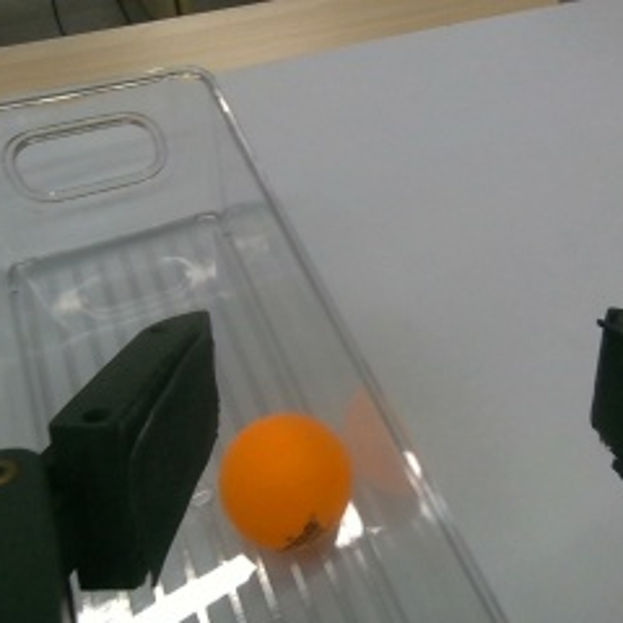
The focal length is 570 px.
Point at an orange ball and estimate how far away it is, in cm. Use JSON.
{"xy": [286, 460], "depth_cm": 16.3}
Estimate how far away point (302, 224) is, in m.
0.262
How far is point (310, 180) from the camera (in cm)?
27.8
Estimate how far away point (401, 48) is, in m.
0.349
